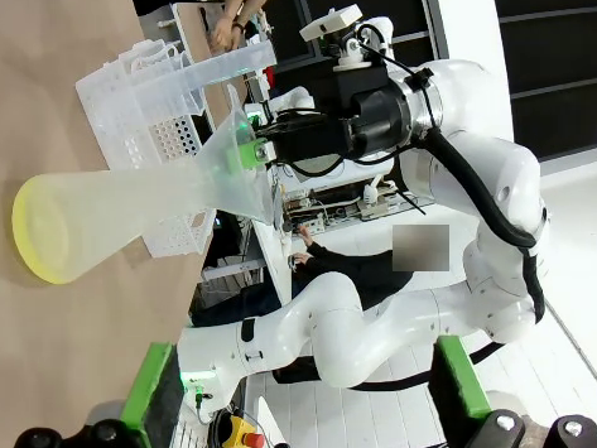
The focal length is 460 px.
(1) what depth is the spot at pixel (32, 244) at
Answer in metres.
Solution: 0.36 meters
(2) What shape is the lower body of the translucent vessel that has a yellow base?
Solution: A cone, widening towards its base
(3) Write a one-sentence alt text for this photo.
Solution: A white robot arm with a black gripper holds a funnel at the mouth of a translucent flask on a brown tabletop, seen sideways in a lab.
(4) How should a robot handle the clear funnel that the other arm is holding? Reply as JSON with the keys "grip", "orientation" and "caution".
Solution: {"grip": "hold the rim gently but firmly", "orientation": "keep the narrow end pointing into the vessel's mouth", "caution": "avoid squeezing too hard or knocking over the vessel beneath"}
